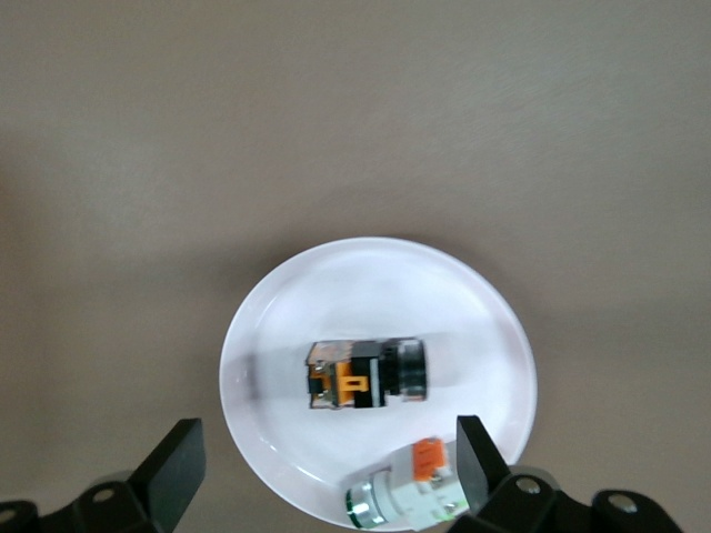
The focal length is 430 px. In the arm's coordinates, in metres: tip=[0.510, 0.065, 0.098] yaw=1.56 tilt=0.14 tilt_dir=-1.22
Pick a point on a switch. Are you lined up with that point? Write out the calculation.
Switch: at (366, 374)
Going straight down, the gripper lands at: (353, 357)
Gap right in the picture ≈ 0.007 m
Gap up in the picture ≈ -0.008 m
Picture right, in the arm's axes = (cos(yaw), sin(yaw)) = (cos(1.56), sin(1.56)) = (0.011, 1.000)
Picture up, in the arm's axes = (-sin(yaw), cos(yaw)) = (-1.000, 0.011)
Move = gap right · picture right + gap up · picture up = 0.007 · (0.011, 1.000) + (-0.008) · (-1.000, 0.011) = (0.008, 0.007) m
Target = tip + move = (0.510, 0.065) + (0.008, 0.007) = (0.518, 0.072) m
Length of the move = √(0.008² + 0.007²) = 0.011 m
Lined up (within 0.02 m)? 0.011 < 0.02, so yes
